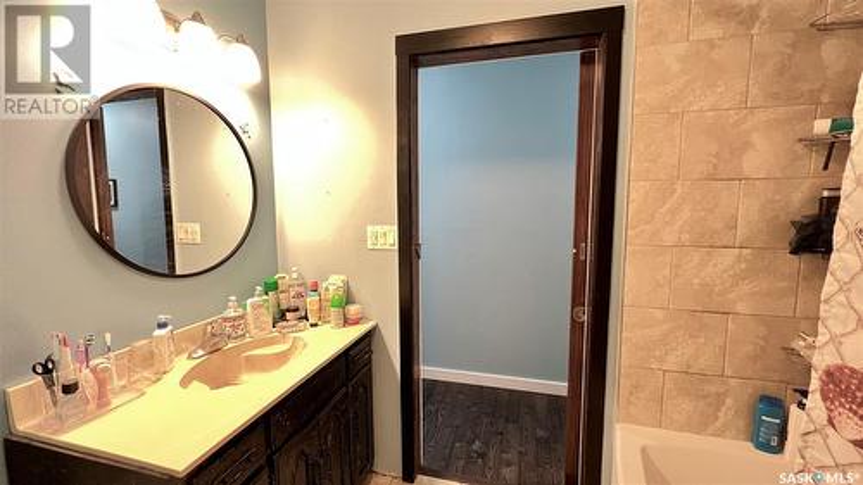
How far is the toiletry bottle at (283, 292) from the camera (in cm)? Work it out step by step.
Opposite edges: (281, 273), (284, 314)
True span ≈ 19.6 cm
Span in pixels = √((284 − 281)² + (314 − 273)²) = 41 px
Focal length ≈ 380 px
Distance from the camera = focal length × true span / span in pixels = 380 × 19.6 / 41 = 181.7 cm
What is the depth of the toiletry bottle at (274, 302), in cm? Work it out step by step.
Opposite edges: (270, 276), (274, 323)
True span ≈ 22.0 cm
Span in pixels = √((274 − 270)² + (323 − 276)²) = 47 px
Distance from the camera = focal length × true span / span in pixels = 380 × 22.0 / 47 = 177.9 cm
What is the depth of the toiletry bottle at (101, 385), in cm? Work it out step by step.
Opposite edges: (99, 359), (106, 407)
True span ≈ 13.9 cm
Span in pixels = √((106 − 99)² + (407 − 359)²) = 49 px
Distance from the camera = focal length × true span / span in pixels = 380 × 13.9 / 49 = 107.8 cm
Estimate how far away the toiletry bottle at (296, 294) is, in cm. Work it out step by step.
Opposite edges: (298, 268), (300, 315)
True span ≈ 22.2 cm
Span in pixels = √((300 − 298)² + (315 − 268)²) = 47 px
Distance from the camera = focal length × true span / span in pixels = 380 × 22.2 / 47 = 179.5 cm
